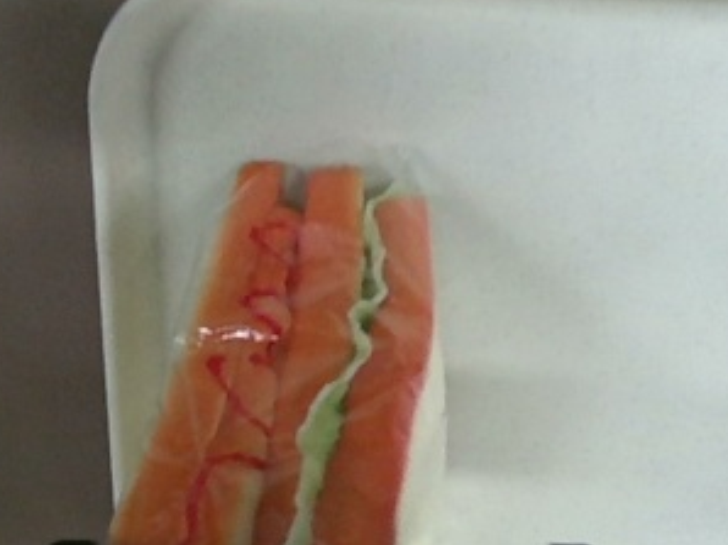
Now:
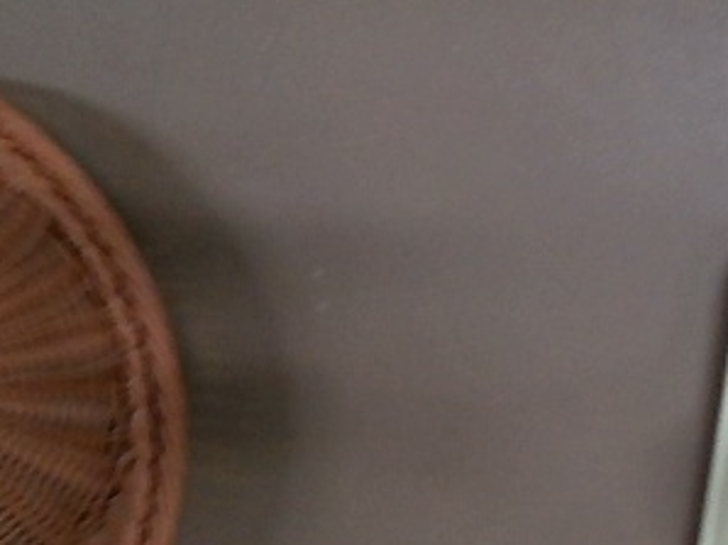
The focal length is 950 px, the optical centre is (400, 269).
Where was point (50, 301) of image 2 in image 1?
out of view
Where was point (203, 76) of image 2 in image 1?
out of view
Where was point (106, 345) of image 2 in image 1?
out of view
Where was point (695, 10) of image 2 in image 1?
out of view
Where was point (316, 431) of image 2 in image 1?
out of view
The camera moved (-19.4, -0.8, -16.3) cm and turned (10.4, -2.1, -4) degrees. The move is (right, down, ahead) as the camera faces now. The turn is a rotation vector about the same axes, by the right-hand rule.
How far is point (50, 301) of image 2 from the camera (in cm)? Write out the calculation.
In image 1: out of view, so can't triangulate
Estimated depth ≈ 40.2 cm
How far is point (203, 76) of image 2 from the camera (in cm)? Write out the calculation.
In image 1: out of view, so can't triangulate
Estimated depth ≈ 40.0 cm
